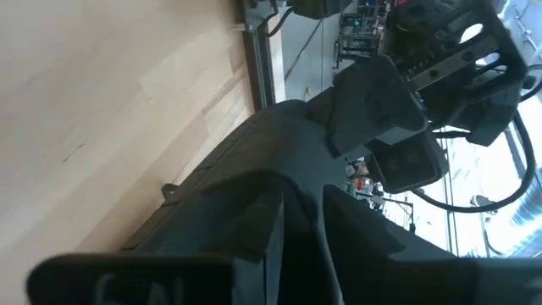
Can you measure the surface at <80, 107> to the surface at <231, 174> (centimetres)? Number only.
19.5
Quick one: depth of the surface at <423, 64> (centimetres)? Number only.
18.4
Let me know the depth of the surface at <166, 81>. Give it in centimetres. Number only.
32.2
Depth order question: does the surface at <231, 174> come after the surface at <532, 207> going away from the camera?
No
